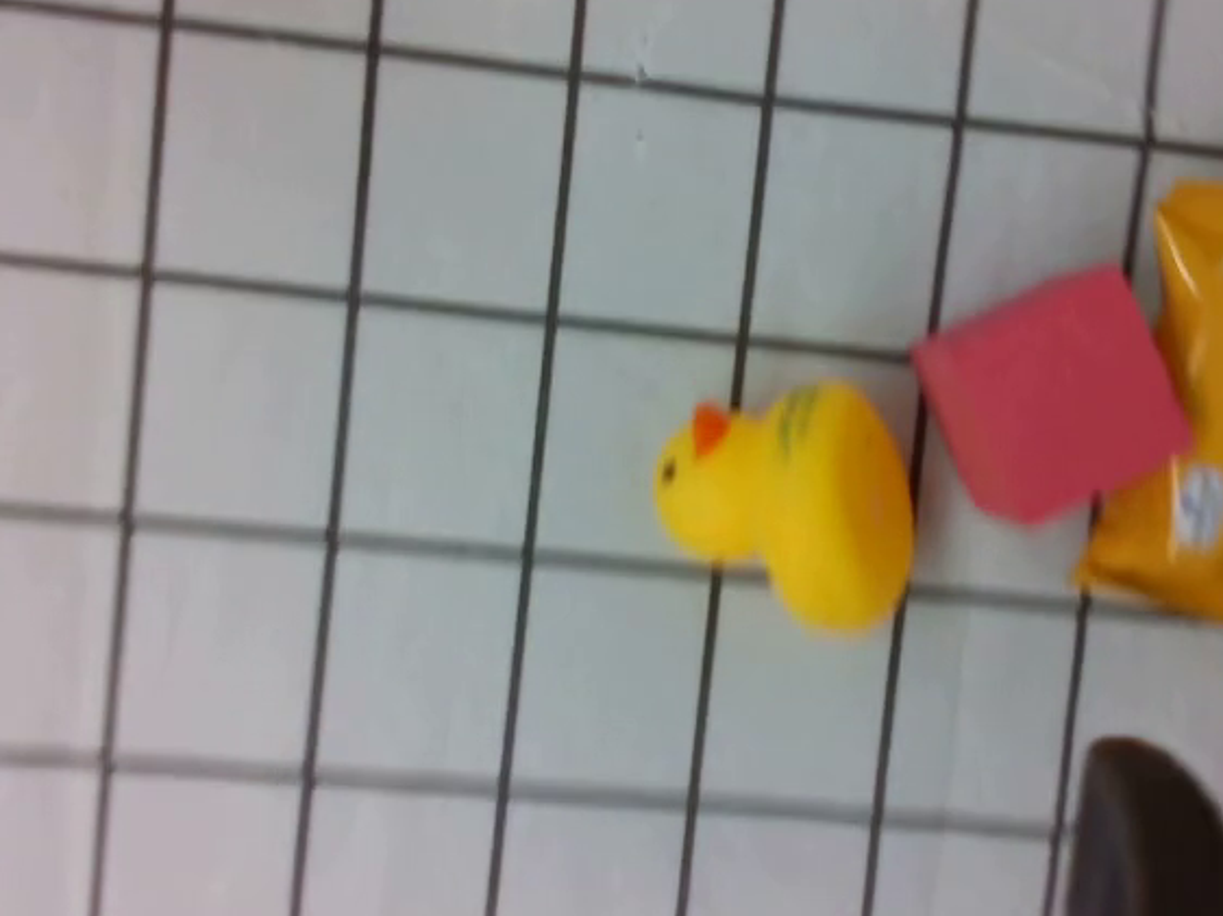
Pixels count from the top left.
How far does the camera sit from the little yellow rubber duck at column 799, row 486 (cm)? Looks like 23.6 centimeters.
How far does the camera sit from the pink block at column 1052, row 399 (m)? That's 0.246 meters.
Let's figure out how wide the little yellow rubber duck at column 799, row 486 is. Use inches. It's about 1.9 inches across.
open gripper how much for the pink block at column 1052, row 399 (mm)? Looks like 42 millimeters.
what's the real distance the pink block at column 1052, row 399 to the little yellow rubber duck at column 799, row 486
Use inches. roughly 2.0 inches
